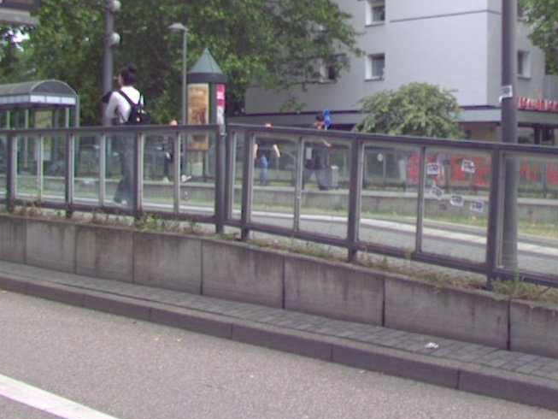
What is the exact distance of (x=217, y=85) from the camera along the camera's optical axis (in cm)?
3290

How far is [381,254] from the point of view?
6173 mm

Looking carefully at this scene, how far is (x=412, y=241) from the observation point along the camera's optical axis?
7.28m

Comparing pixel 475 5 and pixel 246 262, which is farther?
pixel 475 5

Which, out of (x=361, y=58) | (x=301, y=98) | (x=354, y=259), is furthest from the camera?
(x=301, y=98)

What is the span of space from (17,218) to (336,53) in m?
36.5

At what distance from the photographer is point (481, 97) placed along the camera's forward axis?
126 feet

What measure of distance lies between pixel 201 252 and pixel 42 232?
8.42ft

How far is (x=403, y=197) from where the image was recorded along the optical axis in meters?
17.3

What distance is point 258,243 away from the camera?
706cm

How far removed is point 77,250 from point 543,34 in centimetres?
2889

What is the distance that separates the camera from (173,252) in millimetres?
7670

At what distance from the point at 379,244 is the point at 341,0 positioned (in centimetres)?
3885

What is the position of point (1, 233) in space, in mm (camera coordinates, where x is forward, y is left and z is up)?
(9870, 3087, -243)

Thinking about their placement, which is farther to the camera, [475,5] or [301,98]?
[301,98]

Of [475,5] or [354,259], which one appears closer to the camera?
[354,259]

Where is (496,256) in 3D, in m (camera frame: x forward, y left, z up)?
(6.42, -1.67, -0.34)

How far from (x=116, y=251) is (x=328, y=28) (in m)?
31.9

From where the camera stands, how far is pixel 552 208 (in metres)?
14.5

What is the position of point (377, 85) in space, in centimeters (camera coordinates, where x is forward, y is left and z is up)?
(4285, -506, 617)

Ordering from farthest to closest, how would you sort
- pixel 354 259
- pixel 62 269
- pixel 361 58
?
pixel 361 58 → pixel 62 269 → pixel 354 259

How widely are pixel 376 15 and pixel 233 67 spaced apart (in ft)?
36.7

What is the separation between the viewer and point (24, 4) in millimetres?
12671
